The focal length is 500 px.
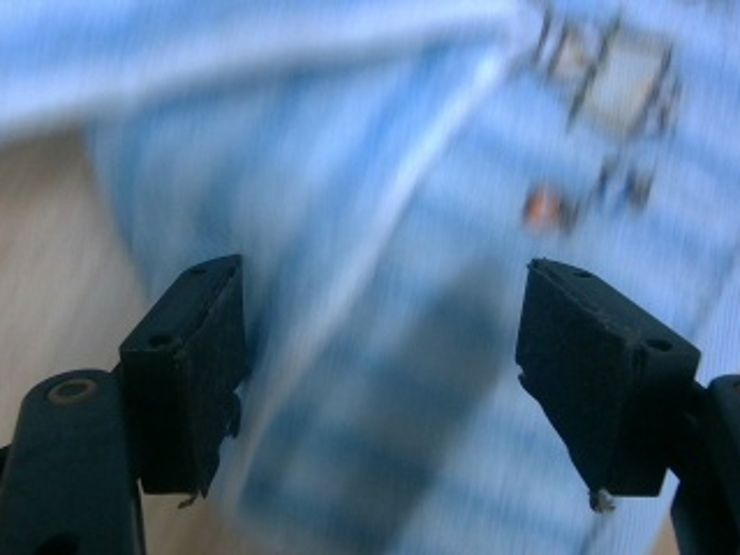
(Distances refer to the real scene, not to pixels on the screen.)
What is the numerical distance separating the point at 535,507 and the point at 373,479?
3.9cm

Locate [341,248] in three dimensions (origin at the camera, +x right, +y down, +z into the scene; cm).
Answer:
(-0.6, -0.6, 10.0)

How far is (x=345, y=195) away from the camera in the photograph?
0.099 m

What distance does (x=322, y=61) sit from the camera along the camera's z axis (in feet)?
0.319

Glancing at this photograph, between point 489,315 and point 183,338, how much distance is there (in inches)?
2.71

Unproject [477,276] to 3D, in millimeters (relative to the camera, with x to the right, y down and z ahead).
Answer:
(25, 0, 119)

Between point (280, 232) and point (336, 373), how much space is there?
39mm

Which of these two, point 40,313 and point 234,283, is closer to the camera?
point 234,283

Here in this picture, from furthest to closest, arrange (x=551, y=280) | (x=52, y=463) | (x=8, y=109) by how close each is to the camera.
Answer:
(x=8, y=109) → (x=551, y=280) → (x=52, y=463)

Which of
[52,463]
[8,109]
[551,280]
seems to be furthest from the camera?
[8,109]

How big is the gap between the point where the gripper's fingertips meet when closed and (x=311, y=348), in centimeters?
1.8

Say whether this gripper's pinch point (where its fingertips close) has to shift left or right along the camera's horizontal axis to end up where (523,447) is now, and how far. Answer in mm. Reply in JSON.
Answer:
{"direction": "right", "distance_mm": 33}

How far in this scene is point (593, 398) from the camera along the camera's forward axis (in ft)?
0.254

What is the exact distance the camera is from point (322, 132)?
0.098 metres

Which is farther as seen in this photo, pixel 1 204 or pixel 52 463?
pixel 1 204

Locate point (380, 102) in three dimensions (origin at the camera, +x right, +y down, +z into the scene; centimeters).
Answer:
(0.2, -3.4, 9.8)

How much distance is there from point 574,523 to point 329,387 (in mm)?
67

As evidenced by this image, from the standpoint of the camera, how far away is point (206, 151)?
0.097 m

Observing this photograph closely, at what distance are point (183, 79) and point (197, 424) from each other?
0.066 meters

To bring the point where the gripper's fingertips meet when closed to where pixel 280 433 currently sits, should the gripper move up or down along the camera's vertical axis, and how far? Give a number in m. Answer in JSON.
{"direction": "down", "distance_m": 0.028}

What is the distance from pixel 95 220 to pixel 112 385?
64 mm

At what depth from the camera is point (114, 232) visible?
4.54 inches

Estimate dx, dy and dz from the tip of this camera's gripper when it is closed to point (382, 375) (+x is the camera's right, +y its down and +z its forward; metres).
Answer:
(0.001, 0.016, 0.006)

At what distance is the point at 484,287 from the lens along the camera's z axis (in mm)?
118

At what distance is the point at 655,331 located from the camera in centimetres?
7.3

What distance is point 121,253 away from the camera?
115 mm

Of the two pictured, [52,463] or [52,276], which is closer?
[52,463]
